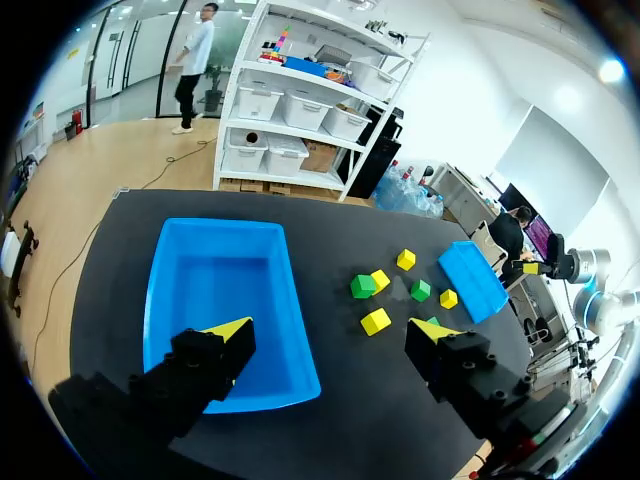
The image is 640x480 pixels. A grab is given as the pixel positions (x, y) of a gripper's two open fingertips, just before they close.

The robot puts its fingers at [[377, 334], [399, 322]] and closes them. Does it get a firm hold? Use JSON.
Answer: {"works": false, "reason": "finger_hits_object"}

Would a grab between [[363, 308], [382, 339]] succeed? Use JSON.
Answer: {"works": true}

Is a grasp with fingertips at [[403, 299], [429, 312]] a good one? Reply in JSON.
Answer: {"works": false, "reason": "misses"}

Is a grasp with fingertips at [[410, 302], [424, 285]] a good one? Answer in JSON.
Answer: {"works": true}

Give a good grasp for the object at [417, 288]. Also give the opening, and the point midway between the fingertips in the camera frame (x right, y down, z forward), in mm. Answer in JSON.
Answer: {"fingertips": [[405, 286], [429, 300]], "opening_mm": 71, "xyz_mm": [186, 103, 410]}

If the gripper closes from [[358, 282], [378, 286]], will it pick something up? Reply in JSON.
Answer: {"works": false, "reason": "too_narrow"}

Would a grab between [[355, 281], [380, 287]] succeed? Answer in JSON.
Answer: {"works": false, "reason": "too_narrow"}

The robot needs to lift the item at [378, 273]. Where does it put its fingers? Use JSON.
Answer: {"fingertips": [[347, 280], [386, 288]]}

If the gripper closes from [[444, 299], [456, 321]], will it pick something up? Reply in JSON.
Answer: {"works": false, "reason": "finger_hits_object"}

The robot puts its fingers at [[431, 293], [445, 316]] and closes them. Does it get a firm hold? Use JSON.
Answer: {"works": false, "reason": "misses"}

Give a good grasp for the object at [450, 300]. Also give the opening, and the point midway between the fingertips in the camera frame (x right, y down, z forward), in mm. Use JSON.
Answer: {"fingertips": [[434, 291], [456, 310]], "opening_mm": 80, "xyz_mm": [273, 134, 430]}

